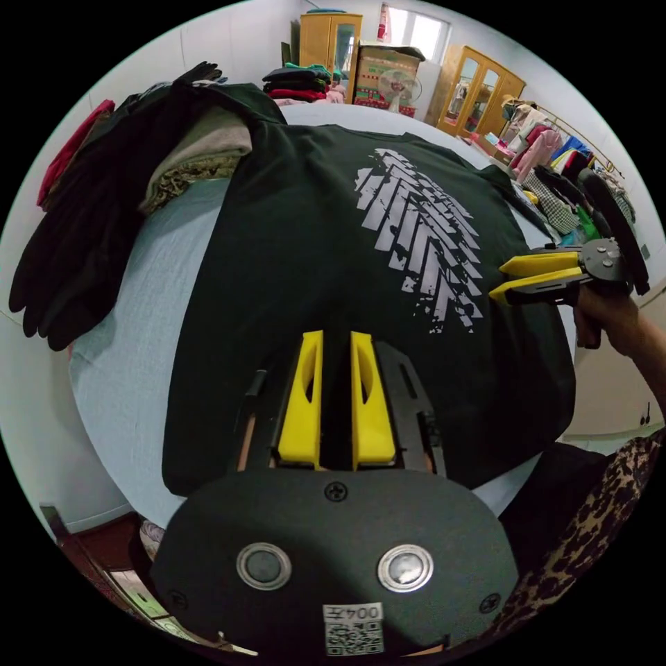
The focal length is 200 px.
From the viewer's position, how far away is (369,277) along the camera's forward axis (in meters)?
0.187

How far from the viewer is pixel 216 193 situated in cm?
22.4

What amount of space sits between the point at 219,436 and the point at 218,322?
104 millimetres

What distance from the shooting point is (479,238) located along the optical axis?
0.223m

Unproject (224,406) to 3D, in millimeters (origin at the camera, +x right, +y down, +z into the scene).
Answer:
(-95, 59, 147)

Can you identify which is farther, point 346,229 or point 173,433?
point 346,229

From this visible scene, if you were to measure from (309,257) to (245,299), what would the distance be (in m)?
0.077

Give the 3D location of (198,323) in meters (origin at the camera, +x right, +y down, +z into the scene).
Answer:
(-0.135, -0.015, 0.166)

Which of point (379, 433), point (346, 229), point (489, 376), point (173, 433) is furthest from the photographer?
point (346, 229)

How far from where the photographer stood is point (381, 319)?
17.6cm

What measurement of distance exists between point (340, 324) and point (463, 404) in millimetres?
141

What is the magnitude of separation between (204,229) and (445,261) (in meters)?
0.310

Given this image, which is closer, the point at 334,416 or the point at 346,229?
the point at 334,416

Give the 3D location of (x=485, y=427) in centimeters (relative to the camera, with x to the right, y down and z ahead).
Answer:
(15.5, 9.1, 15.2)

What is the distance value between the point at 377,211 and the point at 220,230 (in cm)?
20.0

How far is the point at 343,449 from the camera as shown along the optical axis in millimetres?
144

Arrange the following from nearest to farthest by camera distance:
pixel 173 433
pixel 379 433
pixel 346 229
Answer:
pixel 379 433
pixel 173 433
pixel 346 229

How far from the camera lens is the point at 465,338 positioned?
17.6 centimetres

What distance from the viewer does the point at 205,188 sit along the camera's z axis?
0.230m

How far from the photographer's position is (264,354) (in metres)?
0.161

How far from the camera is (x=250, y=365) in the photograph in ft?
0.519

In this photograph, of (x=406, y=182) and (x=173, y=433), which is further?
(x=406, y=182)

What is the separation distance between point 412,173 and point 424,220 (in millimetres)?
143
